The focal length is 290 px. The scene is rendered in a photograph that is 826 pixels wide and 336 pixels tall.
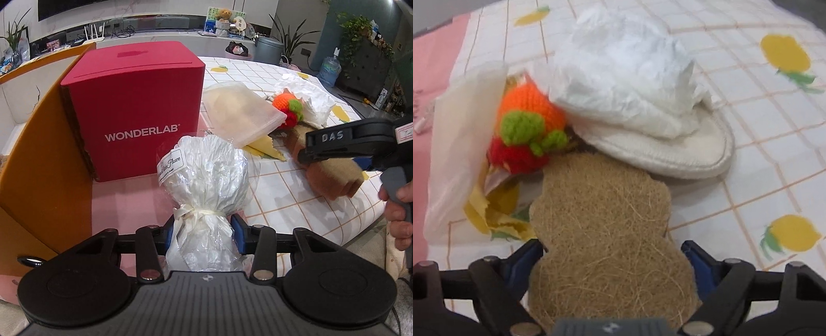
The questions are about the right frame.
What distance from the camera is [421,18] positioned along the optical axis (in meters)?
1.20

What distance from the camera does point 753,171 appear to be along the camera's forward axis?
0.661ft

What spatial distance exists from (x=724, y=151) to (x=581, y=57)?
12.5 centimetres

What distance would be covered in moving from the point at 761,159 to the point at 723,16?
24.6 cm

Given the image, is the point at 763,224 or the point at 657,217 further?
the point at 763,224

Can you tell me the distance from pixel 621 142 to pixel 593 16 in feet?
0.36

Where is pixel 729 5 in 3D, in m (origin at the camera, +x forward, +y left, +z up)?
(0.373, -0.166, 0.245)

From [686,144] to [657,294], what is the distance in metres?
0.13

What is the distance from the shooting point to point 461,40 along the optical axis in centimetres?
35.1

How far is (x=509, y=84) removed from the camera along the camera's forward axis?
0.727 ft

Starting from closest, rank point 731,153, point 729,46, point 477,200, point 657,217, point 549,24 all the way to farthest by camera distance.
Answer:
point 657,217 < point 477,200 < point 731,153 < point 729,46 < point 549,24

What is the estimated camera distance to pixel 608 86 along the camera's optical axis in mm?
168

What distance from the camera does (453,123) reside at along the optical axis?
0.20 m

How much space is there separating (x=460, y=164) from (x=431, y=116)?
0.14 meters

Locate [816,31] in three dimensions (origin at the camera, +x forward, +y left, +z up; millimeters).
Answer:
(347, -308, 214)

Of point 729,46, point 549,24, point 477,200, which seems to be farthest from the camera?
point 549,24

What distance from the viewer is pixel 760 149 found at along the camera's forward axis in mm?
214

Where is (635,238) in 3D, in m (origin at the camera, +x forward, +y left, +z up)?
(0.118, -0.007, -0.029)

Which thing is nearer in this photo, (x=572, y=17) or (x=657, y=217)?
(x=657, y=217)

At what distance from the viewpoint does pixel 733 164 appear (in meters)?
0.21

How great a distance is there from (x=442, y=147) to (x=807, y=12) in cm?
198.1

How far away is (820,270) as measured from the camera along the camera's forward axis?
15.4 cm

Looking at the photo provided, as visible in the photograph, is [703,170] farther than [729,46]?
No
